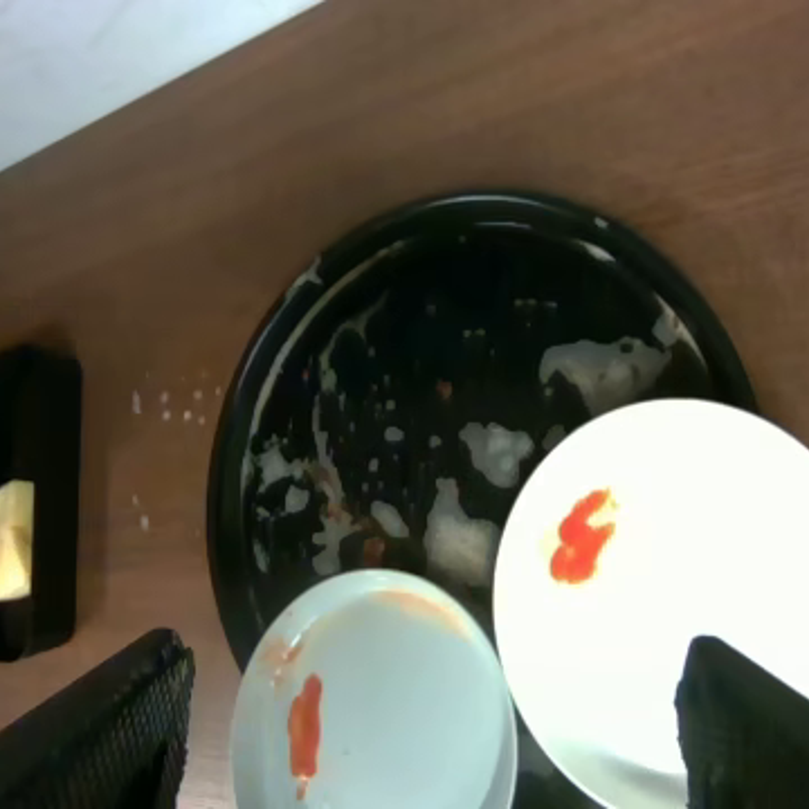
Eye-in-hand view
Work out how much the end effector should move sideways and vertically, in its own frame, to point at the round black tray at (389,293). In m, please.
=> Aligning the claw with the round black tray at (389,293) in the gripper frame takes 0.029 m left and 0.062 m down.
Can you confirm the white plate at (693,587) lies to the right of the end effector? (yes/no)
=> yes
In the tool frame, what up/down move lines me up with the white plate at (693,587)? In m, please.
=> The up/down offset of the white plate at (693,587) from the tool axis, in the tool frame, is 0.151 m down.
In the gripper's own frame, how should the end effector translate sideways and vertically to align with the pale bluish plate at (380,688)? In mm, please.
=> In the tool frame, pointing the fingers straight at the pale bluish plate at (380,688) calls for a shift of 30 mm left and 260 mm down.
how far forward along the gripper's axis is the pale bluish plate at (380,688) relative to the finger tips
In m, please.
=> Around 0.248 m to go.
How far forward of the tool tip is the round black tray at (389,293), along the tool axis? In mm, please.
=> The round black tray at (389,293) is 393 mm ahead.
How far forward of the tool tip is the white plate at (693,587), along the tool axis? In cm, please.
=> Close to 20.6 cm.
